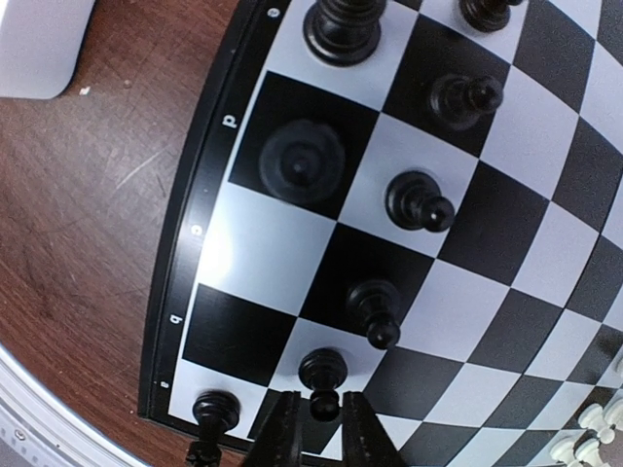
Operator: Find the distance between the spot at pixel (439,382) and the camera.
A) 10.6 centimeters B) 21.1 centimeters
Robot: A
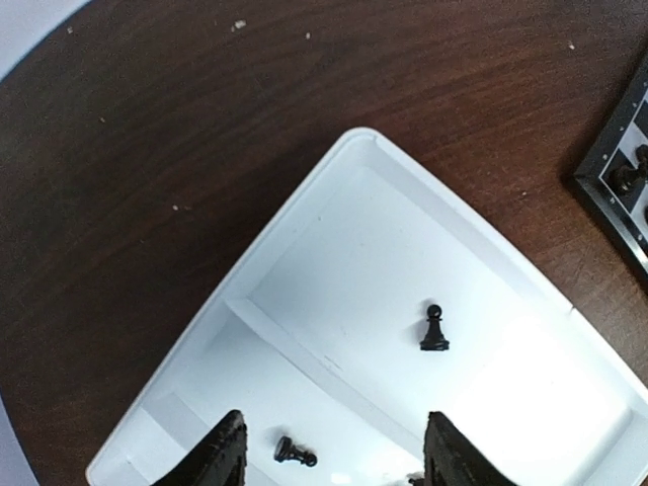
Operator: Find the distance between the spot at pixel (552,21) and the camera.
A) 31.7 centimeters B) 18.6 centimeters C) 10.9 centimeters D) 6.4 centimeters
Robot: B
